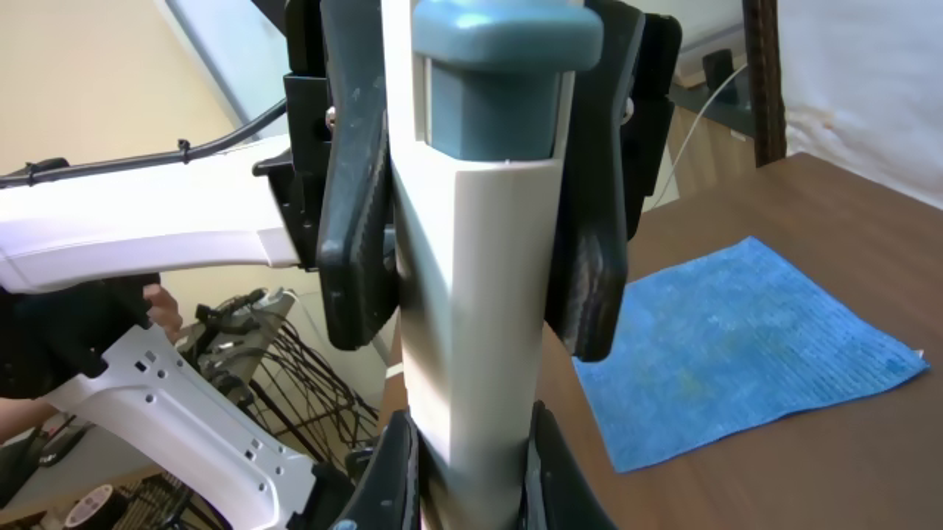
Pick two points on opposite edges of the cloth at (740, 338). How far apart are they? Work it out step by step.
True span ≈ 30.4 cm
Edge pixels: (584, 388), (843, 306)
Apparent span = √((843 - 584)² + (388 - 306)²) = 272 px
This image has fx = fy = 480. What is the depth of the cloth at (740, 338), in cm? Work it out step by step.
Distance = focal length × true span / apparent span = 480 × 30.4 / 272 = 53.6 cm
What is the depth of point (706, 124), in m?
1.249
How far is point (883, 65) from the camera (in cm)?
62.0
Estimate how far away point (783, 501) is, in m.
0.410
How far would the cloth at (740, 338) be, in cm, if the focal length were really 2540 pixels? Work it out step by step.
Distance = focal length × true span / apparent span = 2540 × 30.4 / 272 = 283.9 cm
